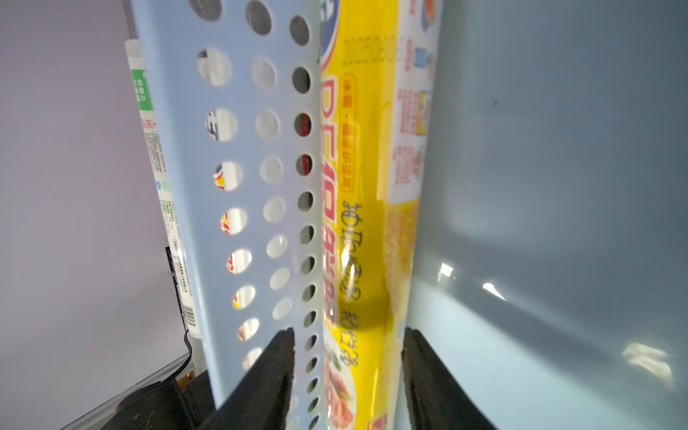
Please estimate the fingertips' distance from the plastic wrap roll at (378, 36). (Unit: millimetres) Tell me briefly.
Around 97 mm to the plastic wrap roll at (378, 36).
